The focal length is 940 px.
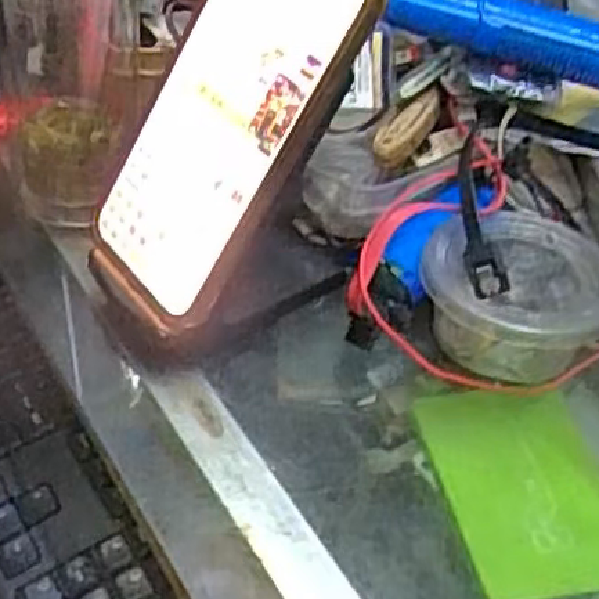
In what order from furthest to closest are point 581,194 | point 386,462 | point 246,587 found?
point 581,194 → point 386,462 → point 246,587

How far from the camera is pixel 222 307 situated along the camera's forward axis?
1.315ft

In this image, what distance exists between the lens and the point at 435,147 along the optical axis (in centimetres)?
46.3

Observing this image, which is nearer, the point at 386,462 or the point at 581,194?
the point at 386,462

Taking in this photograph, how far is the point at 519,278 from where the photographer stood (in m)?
0.415

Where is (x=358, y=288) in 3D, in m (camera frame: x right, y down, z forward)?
(0.024, -0.005, 0.401)

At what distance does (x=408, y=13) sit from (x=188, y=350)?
19.0 cm

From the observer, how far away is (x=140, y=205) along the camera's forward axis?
1.337 ft

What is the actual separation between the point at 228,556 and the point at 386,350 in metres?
0.137

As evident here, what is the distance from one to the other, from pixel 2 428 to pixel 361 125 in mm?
248

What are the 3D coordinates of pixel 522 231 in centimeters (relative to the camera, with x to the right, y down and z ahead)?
(9.8, -3.0, 42.7)

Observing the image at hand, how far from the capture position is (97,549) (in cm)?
45.3

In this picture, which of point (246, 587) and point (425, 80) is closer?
point (246, 587)

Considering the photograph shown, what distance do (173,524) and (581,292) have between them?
194mm

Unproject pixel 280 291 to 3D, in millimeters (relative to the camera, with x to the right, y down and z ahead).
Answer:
(-9, -4, 422)

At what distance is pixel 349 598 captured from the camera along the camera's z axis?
0.340 m

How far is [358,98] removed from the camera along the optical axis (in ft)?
1.409

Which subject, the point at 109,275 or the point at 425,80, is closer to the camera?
the point at 109,275

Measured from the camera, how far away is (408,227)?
432 millimetres

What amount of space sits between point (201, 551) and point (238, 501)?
0.085 feet

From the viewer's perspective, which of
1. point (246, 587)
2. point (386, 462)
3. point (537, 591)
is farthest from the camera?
point (386, 462)

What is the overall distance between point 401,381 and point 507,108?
13.6 cm

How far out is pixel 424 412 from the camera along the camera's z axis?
0.439 m
